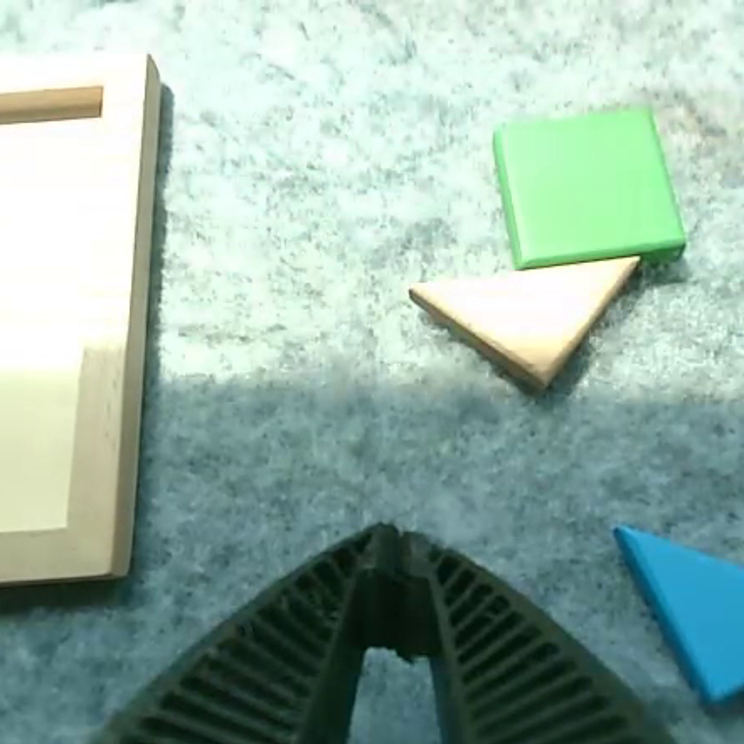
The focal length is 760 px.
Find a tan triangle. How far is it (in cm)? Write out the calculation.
Pixel: (537, 318)
Endpoints: (523, 271), (537, 390)
Span in the image = √((537 − 523)² + (390 − 271)²) = 120 px
Physical span ≈ 2.5 cm
Distance from the camera = focal length × physical span / span in the image = 760 × 2.5 / 120 = 15.8 cm
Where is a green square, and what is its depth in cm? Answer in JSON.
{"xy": [588, 187], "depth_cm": 16.2}
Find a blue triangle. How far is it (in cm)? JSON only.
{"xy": [731, 615], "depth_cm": 13.8}
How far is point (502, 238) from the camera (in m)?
0.170
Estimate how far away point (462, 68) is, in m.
0.184
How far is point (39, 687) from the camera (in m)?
0.145
